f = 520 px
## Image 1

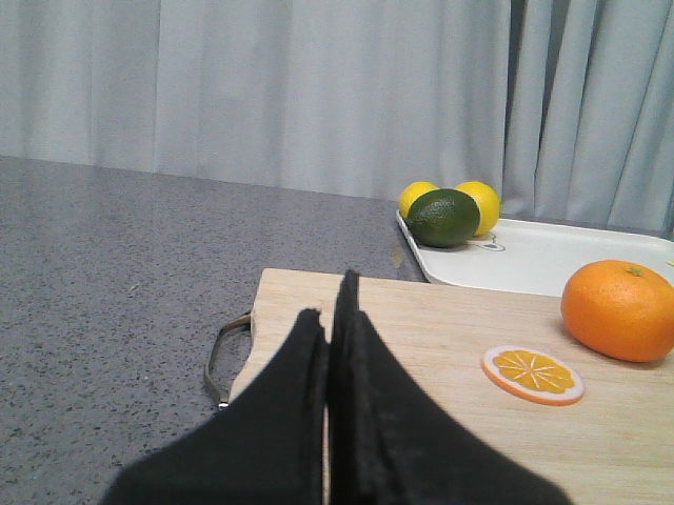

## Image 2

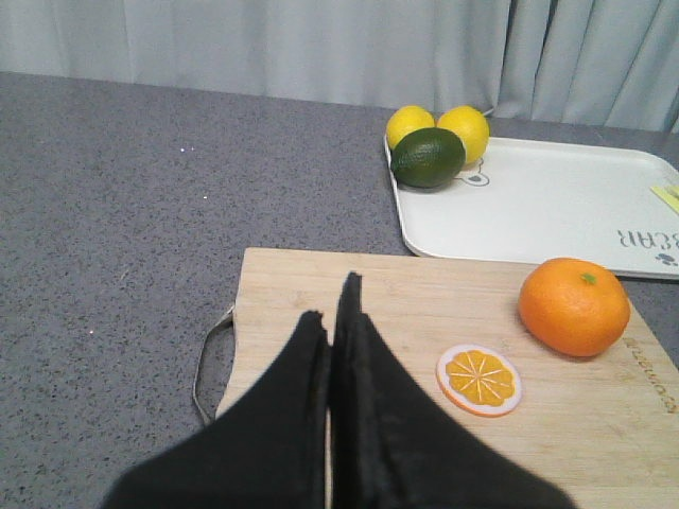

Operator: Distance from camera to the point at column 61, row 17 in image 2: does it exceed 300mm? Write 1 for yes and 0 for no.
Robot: 1
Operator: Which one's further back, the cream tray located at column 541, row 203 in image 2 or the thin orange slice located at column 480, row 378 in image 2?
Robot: The cream tray.
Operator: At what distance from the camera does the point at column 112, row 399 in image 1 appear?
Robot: 265mm.
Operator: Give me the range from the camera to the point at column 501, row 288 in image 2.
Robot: 440mm.
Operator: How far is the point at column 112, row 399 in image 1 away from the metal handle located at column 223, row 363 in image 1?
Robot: 64mm.
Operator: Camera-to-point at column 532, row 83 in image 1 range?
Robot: 747mm.
